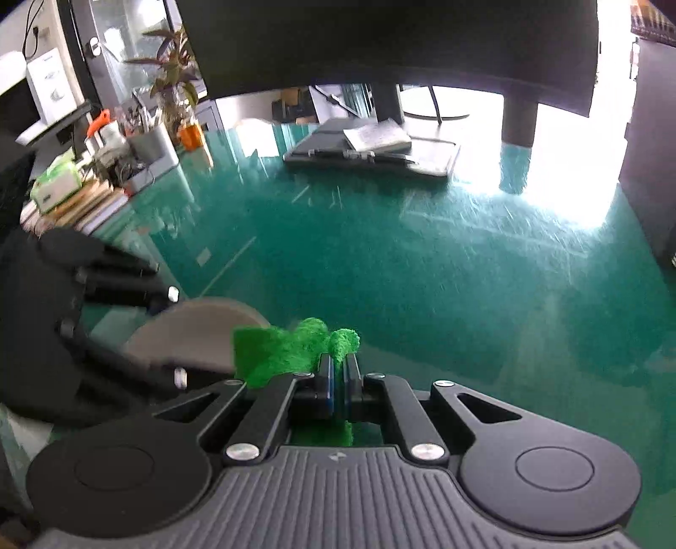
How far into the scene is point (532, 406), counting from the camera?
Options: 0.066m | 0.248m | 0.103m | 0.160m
0.160m
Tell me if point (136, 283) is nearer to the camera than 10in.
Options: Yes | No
Yes
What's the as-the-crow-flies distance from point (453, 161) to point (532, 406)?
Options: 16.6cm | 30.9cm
30.9cm
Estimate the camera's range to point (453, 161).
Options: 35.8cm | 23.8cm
35.8cm
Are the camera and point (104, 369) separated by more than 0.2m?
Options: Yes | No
No
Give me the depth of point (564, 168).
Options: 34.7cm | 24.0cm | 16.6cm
34.7cm
